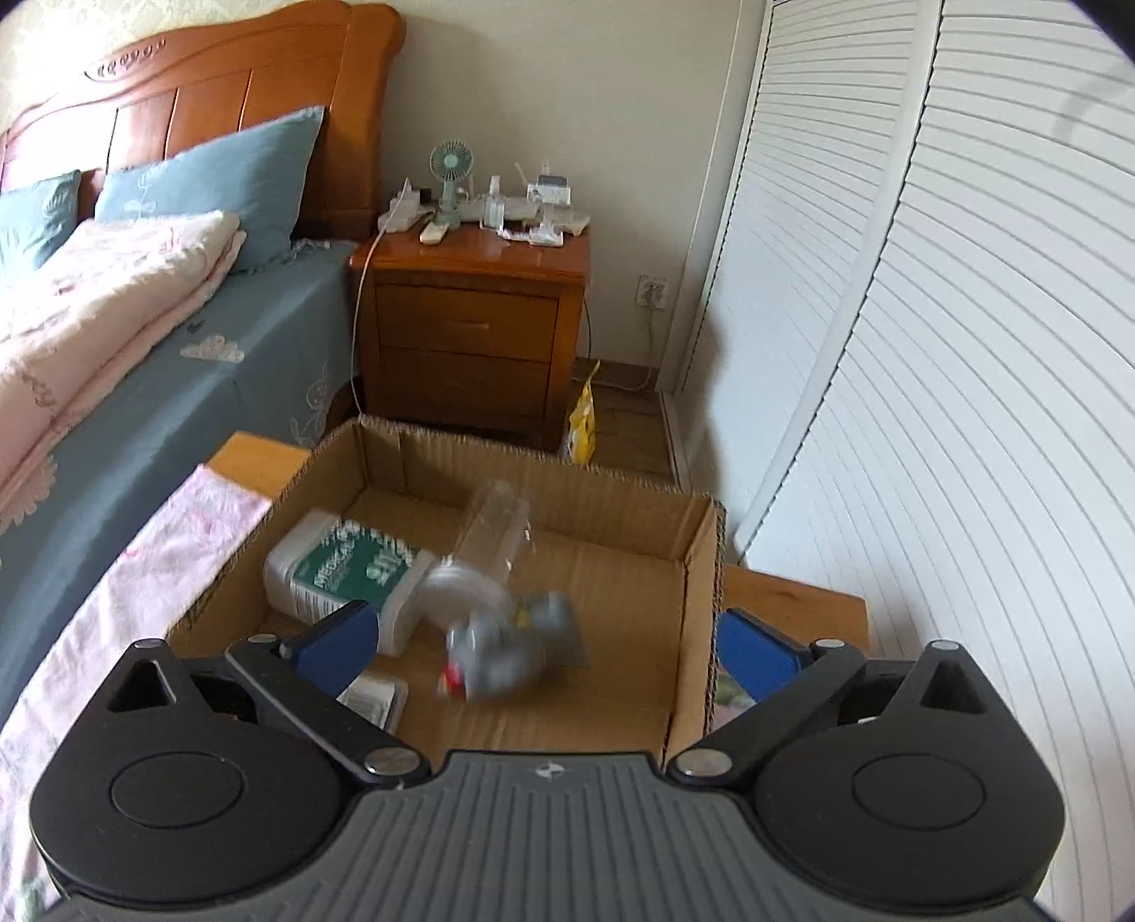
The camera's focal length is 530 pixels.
If I tell someone to run a cable straight from the camera to one object, which needs less cable, the grey toy or the bottle seen at (494,203)?
the grey toy

In a depth image where larger numbers mean farther from the camera, which would have the larger value, the grey toy or the bottle seen at (494,203)?
the bottle

